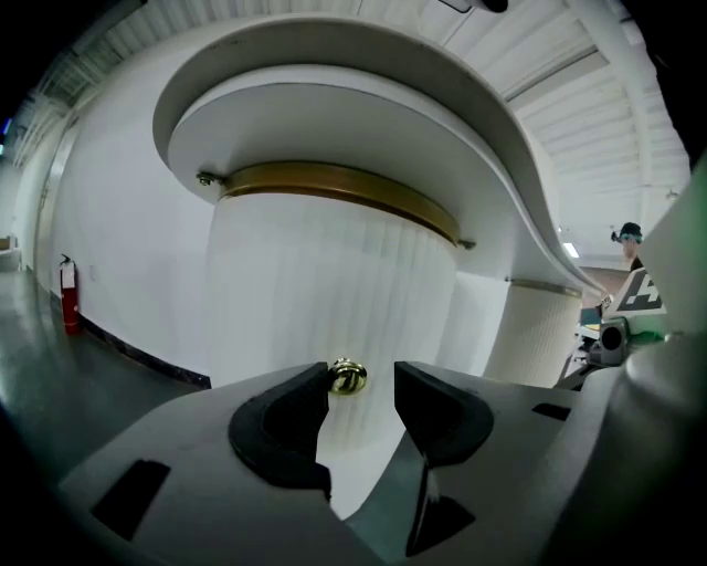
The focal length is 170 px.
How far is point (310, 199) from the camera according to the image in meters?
0.10

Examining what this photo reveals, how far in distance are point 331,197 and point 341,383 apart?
117 mm

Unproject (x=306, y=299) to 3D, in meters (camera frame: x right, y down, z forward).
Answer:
(-0.030, 0.010, 0.097)

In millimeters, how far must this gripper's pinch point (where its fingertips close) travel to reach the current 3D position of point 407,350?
45

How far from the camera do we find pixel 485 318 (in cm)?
73.9

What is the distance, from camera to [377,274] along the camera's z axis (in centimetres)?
12.2

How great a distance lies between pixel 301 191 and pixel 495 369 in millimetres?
1012

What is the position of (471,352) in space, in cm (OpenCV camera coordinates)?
(61.5, 37.3, 75.4)

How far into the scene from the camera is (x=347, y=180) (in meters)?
0.10

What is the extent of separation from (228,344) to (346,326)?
0.09m

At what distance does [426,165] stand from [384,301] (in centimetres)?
10.8

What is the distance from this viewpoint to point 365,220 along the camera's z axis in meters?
0.10

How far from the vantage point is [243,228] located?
105mm

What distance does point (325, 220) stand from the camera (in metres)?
0.10

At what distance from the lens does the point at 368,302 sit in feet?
0.38

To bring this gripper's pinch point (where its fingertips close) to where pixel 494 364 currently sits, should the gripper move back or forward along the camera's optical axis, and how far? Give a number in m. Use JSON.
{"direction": "forward", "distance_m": 0.524}

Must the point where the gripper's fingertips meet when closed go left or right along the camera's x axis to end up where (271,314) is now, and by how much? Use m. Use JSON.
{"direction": "left", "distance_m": 0.061}

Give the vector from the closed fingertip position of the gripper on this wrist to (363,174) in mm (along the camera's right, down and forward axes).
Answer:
(-2, -136, 3)

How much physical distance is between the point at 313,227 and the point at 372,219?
39mm

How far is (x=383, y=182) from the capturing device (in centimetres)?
10.8

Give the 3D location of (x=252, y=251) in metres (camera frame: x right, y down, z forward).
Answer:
(-0.067, -0.020, 0.096)

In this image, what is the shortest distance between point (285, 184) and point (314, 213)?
0.101 ft
